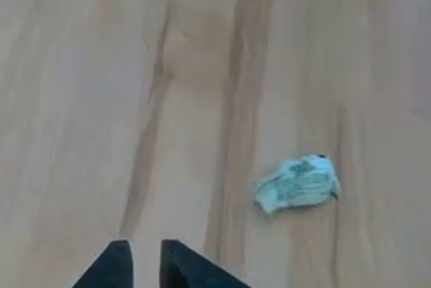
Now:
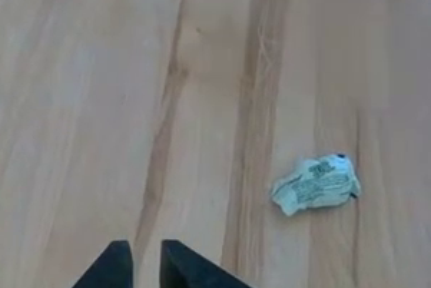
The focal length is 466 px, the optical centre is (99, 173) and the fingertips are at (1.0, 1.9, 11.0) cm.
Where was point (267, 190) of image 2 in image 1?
[249, 188]
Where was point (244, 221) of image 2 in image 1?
[225, 218]
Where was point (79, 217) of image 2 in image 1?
[64, 214]
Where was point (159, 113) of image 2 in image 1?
[145, 114]
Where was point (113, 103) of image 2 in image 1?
[100, 104]
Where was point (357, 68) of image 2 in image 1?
[338, 71]
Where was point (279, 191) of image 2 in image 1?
[261, 189]
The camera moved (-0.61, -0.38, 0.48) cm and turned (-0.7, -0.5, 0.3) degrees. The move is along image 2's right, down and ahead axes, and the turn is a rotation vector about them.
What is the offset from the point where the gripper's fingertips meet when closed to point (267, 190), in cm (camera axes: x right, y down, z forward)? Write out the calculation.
Match in image 1: (249, 188)
Lens distortion: small, but the parallax is too slight for a reliable depth
Estimated depth ≈ 26.7 cm
Right of the camera = (x - centre x) · depth / focal length = (267 - 99) · 26.7 / 466 = 9.6 cm
Down from the camera = (y - centre y) · depth / focal length = (190 - 173) · 26.7 / 466 = 1.0 cm
From the fingertips = (right, down, depth) - fingertips = (9.6, 1.0, 26.7) - (1.0, 1.9, 11.0) = (8.6, -0.9, 15.7) cm
Between the fingers? no
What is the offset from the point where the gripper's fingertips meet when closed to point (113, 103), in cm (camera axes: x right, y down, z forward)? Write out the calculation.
Match in image 1: (100, 104)
Lens distortion: small
Without the rotation = (100, 104) rotated by (0.7, 0.5, -0.3) degrees = (104, 98)
Parallax in x = 104 - 113 = -9 px, too small to triangulate
Estimated depth ≈ 28.9 cm
Right of the camera = (x - centre x) · depth / focal length = (113 - 99) · 28.9 / 466 = 0.9 cm
Down from the camera = (y - centre y) · depth / focal length = (103 - 173) · 28.9 / 466 = -4.3 cm
From the fingertips = (right, down, depth) - fingertips = (0.9, -4.3, 28.9) - (1.0, 1.9, 11.0) = (-0.1, -6.2, 17.9) cm
Between the fingers? no
